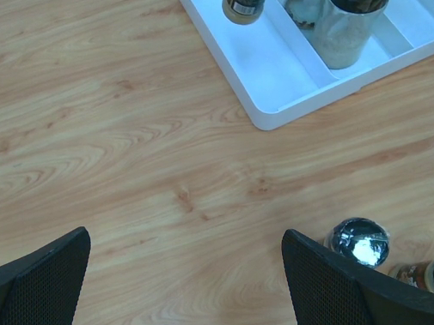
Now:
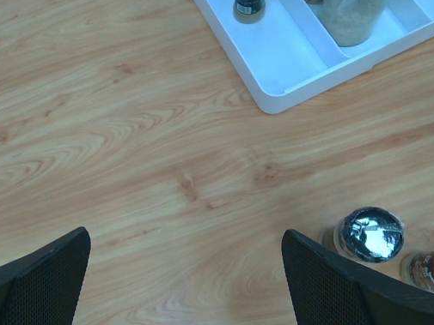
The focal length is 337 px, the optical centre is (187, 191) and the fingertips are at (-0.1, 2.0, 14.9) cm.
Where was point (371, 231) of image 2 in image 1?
[359, 241]
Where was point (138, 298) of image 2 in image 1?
[134, 307]
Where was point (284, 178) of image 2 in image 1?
[277, 192]
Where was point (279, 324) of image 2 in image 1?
out of view
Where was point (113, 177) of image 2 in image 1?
[111, 187]
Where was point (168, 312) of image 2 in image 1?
[163, 320]
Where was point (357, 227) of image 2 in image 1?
[346, 236]
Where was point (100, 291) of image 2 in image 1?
[96, 299]
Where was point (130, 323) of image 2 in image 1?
out of view
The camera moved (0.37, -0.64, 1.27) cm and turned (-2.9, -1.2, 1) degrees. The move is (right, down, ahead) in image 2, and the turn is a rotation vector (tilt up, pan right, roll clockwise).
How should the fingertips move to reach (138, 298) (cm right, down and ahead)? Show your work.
In image 1: (134, 307)
Lens distortion: small
With the camera's turn undone = (134, 307) rotated by (2.9, 1.2, -1) degrees = (144, 289)
Parallax in y = 289 - 298 = -9 px, too small to triangulate
Estimated depth ≈ 35.3 cm
Right of the camera ≈ -5.2 cm
Down from the camera ≈ 11.4 cm
Offset = (right, down, depth) - fingertips = (-5.2, 11.4, 35.3) - (-0.1, 2.0, 14.9) = (-5.1, 9.4, 20.4) cm
Between the fingers? no
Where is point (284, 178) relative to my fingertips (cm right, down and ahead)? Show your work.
In image 1: (277, 192)
Lens distortion: small
With the camera's turn undone = (277, 192) rotated by (2.9, 1.2, -1) degrees = (285, 173)
Parallax in y = 173 - 178 = -5 px, too small to triangulate
Estimated depth ≈ 36.5 cm
Right of the camera = (x - centre x) × depth / focal length = (284 - 187) × 36.5 / 337 = 10.5 cm
Down from the camera = (y - centre y) × depth / focal length = (178 - 191) × 36.5 / 337 = -1.4 cm
Offset = (right, down, depth) - fingertips = (10.5, -1.4, 36.5) - (-0.1, 2.0, 14.9) = (10.6, -3.4, 21.6) cm
Between the fingers? no
